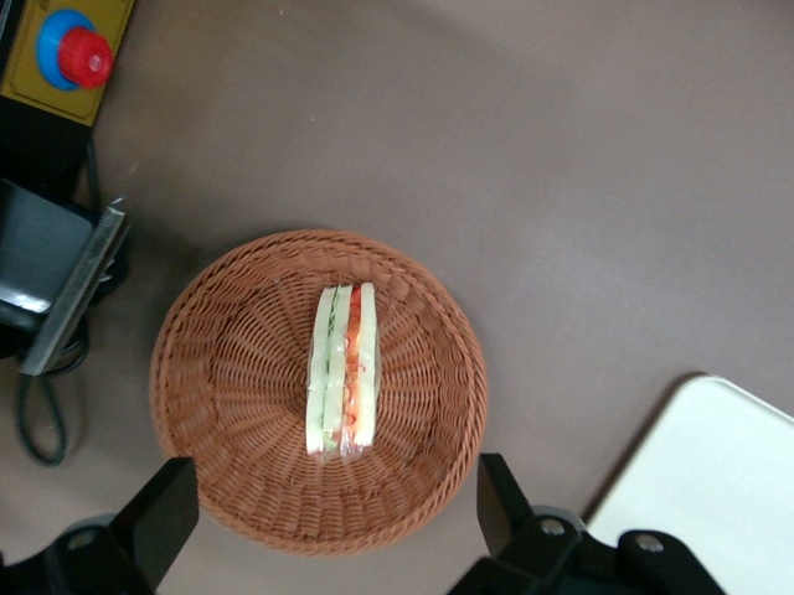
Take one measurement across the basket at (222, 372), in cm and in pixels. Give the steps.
Actual size: about 29.2 cm
Edge pixels: (224, 255), (416, 528)
Size in pixels = sqrt((416 - 224)^2 + (528 - 255)^2) = 334 px
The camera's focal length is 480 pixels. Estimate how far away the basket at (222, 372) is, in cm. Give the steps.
Depth = focal length * actual size / size in pixels = 480 * 29.2 / 334 = 42.0 cm
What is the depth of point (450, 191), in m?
0.442
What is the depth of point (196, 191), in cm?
44.6
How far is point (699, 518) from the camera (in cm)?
47.9
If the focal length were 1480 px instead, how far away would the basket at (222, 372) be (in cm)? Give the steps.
Depth = focal length * actual size / size in pixels = 1480 * 29.2 / 334 = 129.4 cm
